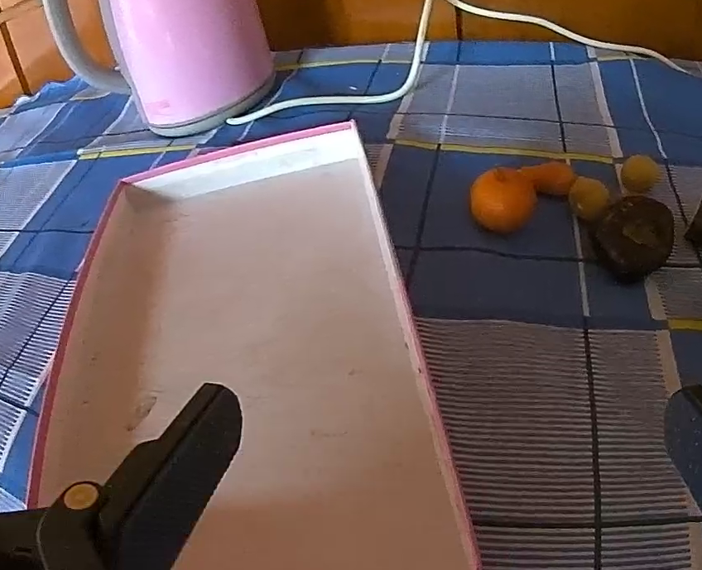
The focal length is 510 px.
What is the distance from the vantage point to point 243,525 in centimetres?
19.0

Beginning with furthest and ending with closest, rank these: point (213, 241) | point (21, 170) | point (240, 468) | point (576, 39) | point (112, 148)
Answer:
point (21, 170), point (112, 148), point (576, 39), point (213, 241), point (240, 468)

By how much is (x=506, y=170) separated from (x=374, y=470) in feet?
0.589

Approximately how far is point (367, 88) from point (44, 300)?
1.079 feet

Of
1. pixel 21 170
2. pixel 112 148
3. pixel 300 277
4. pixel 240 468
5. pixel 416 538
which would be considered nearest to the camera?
pixel 416 538

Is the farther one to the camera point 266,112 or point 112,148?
point 112,148

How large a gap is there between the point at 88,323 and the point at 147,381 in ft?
0.196

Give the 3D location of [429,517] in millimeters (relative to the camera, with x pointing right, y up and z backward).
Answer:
(26, -90, -180)

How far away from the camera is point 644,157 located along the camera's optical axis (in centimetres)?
28.9

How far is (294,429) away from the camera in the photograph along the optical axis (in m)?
0.218

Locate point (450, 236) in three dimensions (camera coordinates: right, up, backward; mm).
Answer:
(58, 28, -292)

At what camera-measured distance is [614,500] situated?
16.6 cm

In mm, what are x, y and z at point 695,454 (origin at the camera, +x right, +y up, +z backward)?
(65, -36, -79)

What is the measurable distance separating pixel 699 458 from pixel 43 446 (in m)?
0.253

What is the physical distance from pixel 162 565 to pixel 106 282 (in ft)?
0.858

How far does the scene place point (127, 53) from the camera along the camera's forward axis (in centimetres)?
39.4

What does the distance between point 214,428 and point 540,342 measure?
0.175m

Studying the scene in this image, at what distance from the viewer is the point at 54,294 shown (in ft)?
1.067

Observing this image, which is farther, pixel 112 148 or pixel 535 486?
pixel 112 148

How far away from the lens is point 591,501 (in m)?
0.169

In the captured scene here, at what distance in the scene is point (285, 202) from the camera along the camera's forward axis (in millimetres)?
334

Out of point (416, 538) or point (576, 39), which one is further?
point (576, 39)

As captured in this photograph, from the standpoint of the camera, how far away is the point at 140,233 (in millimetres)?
342
